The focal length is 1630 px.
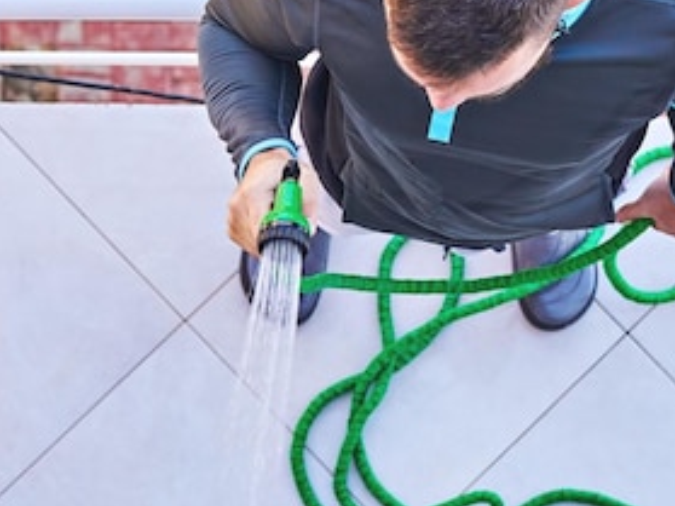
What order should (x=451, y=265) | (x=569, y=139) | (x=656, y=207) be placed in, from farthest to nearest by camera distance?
(x=451, y=265) > (x=656, y=207) > (x=569, y=139)

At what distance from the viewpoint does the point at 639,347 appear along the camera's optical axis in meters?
2.65

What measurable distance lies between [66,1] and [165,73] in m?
2.52

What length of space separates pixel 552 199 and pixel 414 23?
1.91 ft

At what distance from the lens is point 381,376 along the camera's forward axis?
2583mm

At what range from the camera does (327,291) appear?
8.55 feet

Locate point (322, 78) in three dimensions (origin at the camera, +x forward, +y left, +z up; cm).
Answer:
(191, 2, 20)

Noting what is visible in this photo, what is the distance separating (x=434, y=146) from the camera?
165cm

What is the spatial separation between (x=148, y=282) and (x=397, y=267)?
407 mm

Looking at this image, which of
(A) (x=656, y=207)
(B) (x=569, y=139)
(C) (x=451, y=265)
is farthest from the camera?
(C) (x=451, y=265)

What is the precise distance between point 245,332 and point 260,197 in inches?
34.8

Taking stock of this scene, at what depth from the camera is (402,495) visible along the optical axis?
8.52 ft

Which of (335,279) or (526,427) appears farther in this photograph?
(526,427)

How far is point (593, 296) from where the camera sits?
2635 millimetres

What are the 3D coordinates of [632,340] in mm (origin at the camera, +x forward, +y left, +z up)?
(2650, -478, -141)

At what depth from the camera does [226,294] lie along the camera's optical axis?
2.65 m

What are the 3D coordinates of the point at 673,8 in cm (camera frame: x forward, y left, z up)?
(151, -31, 22)

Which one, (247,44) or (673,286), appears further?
(673,286)

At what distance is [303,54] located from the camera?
70.5 inches

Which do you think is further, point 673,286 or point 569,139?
point 673,286

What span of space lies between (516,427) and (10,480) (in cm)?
82

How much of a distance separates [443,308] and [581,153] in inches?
37.1

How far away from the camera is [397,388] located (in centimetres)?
262
